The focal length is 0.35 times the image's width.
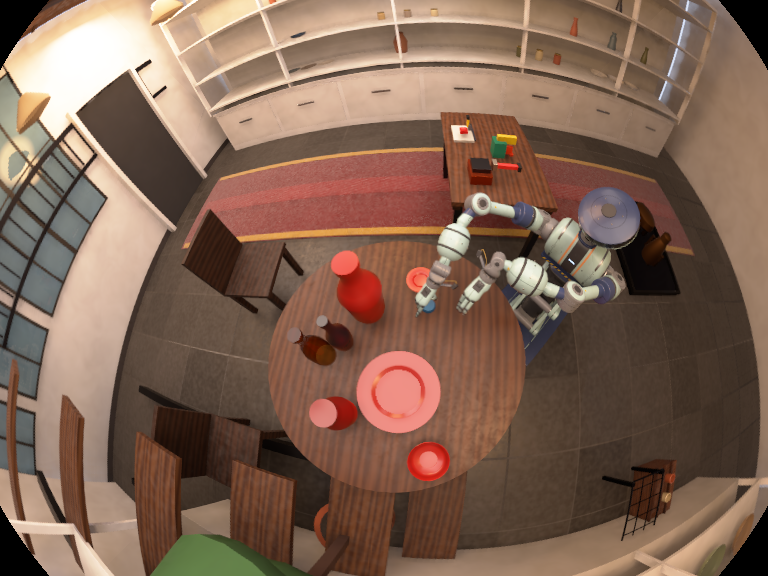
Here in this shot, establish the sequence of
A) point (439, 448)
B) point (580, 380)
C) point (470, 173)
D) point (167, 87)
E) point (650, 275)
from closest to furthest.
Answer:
point (439, 448) < point (470, 173) < point (580, 380) < point (650, 275) < point (167, 87)

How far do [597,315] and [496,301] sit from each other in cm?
144.6

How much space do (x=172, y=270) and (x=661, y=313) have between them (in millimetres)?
5770

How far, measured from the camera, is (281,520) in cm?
83.5

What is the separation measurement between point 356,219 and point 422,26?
3183 millimetres

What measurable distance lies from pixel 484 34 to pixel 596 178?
2609mm

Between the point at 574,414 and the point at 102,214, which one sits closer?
the point at 574,414

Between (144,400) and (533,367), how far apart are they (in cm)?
399.4

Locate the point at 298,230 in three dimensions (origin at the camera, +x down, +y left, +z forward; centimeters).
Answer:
(-59.7, 88.7, 262.2)

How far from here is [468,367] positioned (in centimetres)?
108.4

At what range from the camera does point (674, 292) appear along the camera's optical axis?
1.578 meters

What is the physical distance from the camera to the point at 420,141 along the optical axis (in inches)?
120.54

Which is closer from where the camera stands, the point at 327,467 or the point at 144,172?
the point at 327,467

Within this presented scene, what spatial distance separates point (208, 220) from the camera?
1632 millimetres

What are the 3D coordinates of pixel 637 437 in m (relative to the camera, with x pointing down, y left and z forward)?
(1.249, -2.119, 1.235)

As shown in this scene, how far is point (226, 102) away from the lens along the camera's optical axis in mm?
2946

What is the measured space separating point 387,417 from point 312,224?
2136 mm

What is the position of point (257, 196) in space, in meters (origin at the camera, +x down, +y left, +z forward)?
(-1.177, 1.628, 3.023)

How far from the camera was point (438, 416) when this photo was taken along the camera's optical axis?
101.2cm

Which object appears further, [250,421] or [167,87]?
[167,87]

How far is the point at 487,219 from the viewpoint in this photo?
2342mm

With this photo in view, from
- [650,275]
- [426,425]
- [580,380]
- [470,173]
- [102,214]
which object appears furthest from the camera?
[102,214]

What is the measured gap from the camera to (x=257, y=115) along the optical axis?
3.260 metres
